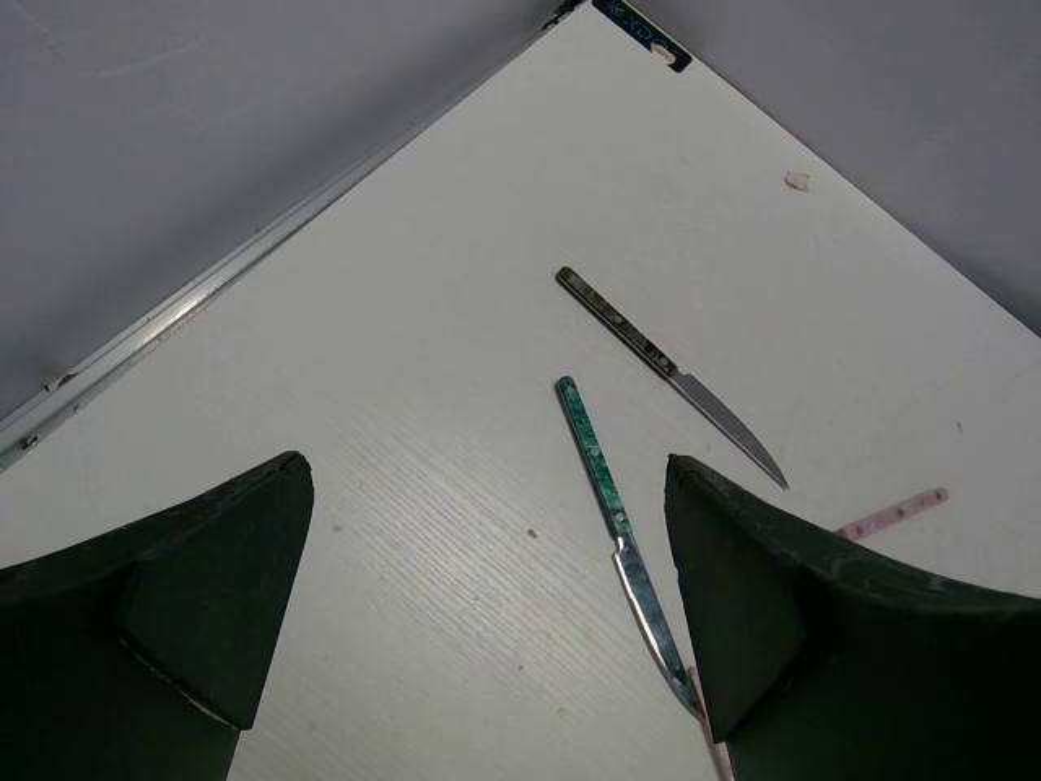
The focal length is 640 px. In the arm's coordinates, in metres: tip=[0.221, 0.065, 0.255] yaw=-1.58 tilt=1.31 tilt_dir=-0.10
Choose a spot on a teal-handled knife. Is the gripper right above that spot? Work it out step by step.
Teal-handled knife: at (627, 557)
Spot straight below the gripper: (365, 590)
Gap right in the picture ≈ 0.166 m
Gap up in the picture ≈ 0.026 m
Picture right, in the arm's axes = (cos(yaw), sin(yaw)) = (cos(-1.58), sin(-1.58)) = (-0.009, -1.000)
Picture up, in the arm's axes = (-sin(yaw), cos(yaw)) = (1.000, -0.009)
Move = gap right × picture right + gap up × picture up = 0.166 × (-0.009, -1.000) + 0.026 × (1.000, -0.009) = (0.025, -0.166) m
New position = tip + move = (0.221, 0.065) + (0.025, -0.166) = (0.246, -0.101) m
Distance to move = √(0.025² + (-0.166)²) = 0.168 m
Lined up (within 0.02 m)? 0.168 ≥ 0.02, so no
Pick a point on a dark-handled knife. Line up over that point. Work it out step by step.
Dark-handled knife: at (703, 399)
Spot straight below the gripper: (365, 590)
Gap right in the picture ≈ 0.237 m
Gap up in the picture ≈ 0.146 m
Picture right, in the arm's axes = (cos(yaw), sin(yaw)) = (cos(-1.58), sin(-1.58)) = (-0.009, -1.000)
Picture up, in the arm's axes = (-sin(yaw), cos(yaw)) = (1.000, -0.009)
Move = gap right × picture right + gap up × picture up = 0.237 × (-0.009, -1.000) + 0.146 × (1.000, -0.009) = (0.144, -0.238) m
New position = tip + move = (0.221, 0.065) + (0.144, -0.238) = (0.365, -0.173) m
Distance to move = √(0.144² + (-0.238)²) = 0.278 m
Lined up already (within 0.02 m)? 0.278 ≥ 0.02, so no
